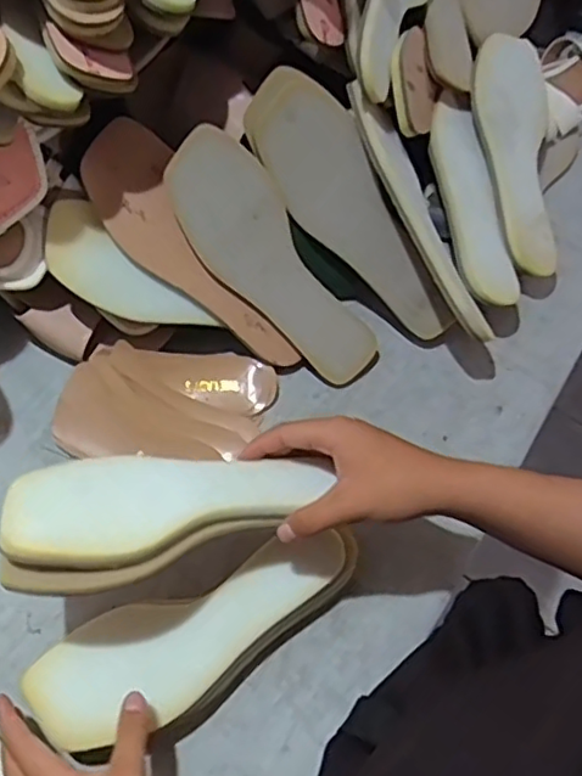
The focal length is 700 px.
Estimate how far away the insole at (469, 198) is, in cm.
64.0
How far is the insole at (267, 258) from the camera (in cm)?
57.3
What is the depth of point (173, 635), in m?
0.47
